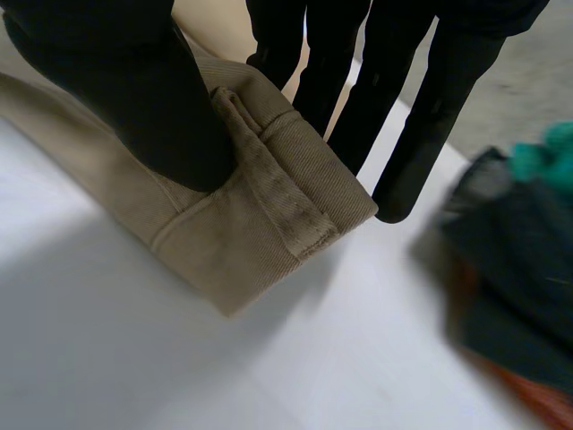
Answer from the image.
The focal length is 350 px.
[request] Tell me the distance between the surface at (363, 276) and the surface at (404, 341).
[reply] ~4.0 cm
[request] What distance separates the surface at (386, 308) from the camera?
[reply] ~19.3 cm
[request] How far from the camera would you say the surface at (517, 81) is?
[reply] ~49.7 cm
[request] What distance is the surface at (404, 341) from the camera at?
[reply] ~18.4 cm
